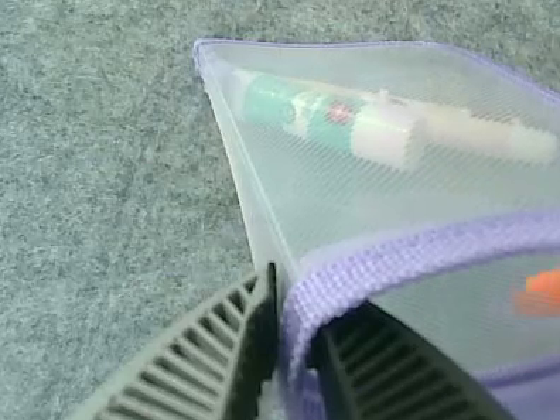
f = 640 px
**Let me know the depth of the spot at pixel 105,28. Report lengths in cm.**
29.9

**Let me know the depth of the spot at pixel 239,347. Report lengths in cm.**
11.1

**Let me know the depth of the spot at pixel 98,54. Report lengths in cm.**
29.6

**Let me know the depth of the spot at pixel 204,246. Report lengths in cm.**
28.3

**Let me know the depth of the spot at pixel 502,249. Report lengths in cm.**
11.8

